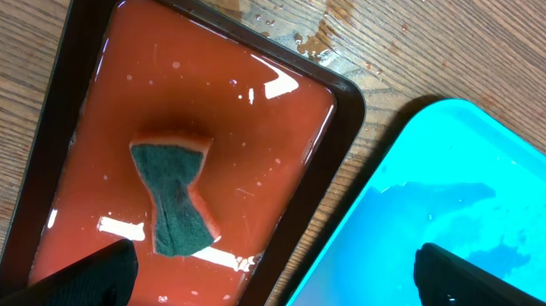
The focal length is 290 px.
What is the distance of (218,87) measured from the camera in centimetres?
21.3

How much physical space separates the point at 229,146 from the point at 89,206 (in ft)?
0.38

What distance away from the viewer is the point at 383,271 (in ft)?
0.98

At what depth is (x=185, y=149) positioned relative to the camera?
0.640ft

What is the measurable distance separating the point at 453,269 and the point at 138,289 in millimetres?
260

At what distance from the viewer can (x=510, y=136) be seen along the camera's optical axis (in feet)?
0.85

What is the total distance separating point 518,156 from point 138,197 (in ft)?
1.18

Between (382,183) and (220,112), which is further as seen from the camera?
(382,183)

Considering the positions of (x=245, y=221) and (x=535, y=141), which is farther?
(x=535, y=141)

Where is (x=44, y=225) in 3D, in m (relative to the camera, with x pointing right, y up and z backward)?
(-0.173, -0.055, -0.218)

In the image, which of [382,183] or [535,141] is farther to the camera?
[535,141]

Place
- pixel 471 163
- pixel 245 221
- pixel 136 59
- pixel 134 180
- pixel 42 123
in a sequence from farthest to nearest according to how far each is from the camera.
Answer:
pixel 471 163 → pixel 245 221 → pixel 134 180 → pixel 136 59 → pixel 42 123

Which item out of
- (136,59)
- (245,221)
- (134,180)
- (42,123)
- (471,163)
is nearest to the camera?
(42,123)

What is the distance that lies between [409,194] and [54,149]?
0.29 m

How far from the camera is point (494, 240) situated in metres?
0.32

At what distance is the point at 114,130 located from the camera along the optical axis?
0.21 m

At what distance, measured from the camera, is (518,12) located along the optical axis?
9.56 inches

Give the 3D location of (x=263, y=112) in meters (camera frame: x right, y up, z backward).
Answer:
(-0.007, 0.031, -0.225)

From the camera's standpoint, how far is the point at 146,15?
19.0 centimetres

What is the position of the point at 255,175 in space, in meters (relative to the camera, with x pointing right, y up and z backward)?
(-0.014, -0.019, -0.240)

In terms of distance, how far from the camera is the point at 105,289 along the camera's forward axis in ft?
0.26

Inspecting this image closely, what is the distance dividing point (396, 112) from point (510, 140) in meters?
0.12

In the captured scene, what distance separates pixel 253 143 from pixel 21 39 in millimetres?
167
